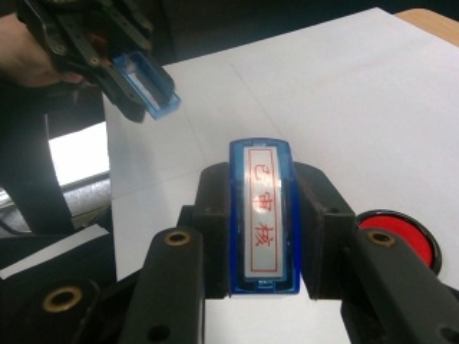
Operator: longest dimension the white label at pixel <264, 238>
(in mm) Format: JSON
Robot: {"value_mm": 39}
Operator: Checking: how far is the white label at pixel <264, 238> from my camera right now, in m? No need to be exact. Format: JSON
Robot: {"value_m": 0.09}
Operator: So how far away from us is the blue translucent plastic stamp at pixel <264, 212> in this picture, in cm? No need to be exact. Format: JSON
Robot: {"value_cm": 9}
